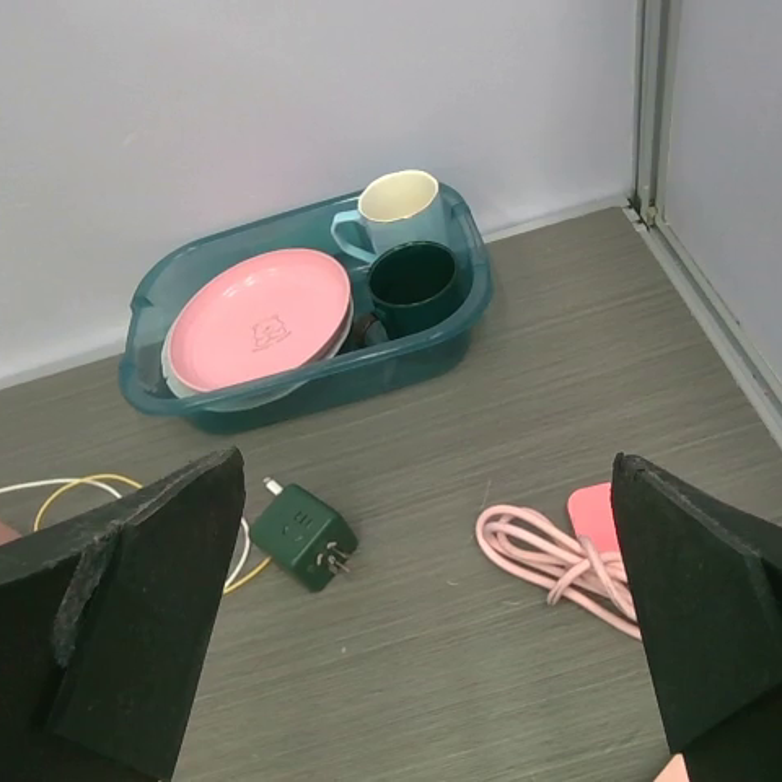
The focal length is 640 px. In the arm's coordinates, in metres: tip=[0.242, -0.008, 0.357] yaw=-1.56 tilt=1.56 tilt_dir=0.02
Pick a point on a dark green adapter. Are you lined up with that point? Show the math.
Dark green adapter: pixel (298, 530)
Spot straight below the gripper: (550, 749)
Gap right in the image ≈ -0.169 m
Gap up in the image ≈ 0.143 m
Image right, in the arm's axes = (cos(yaw), sin(yaw)) = (cos(-1.56), sin(-1.56)) = (0.011, -1.000)
Image up, in the arm's axes = (-sin(yaw), cos(yaw)) = (1.000, 0.011)
Move = gap right · image right + gap up · image up = -0.169 · (0.011, -1.000) + 0.143 · (1.000, 0.011) = (0.141, 0.171) m
Target = tip + move = (0.242, -0.008) + (0.141, 0.171) = (0.383, 0.163) m
Length of the move = √(0.141² + 0.171²) = 0.222 m
Lined up (within 0.02 m)? 0.222 ≥ 0.02, so no
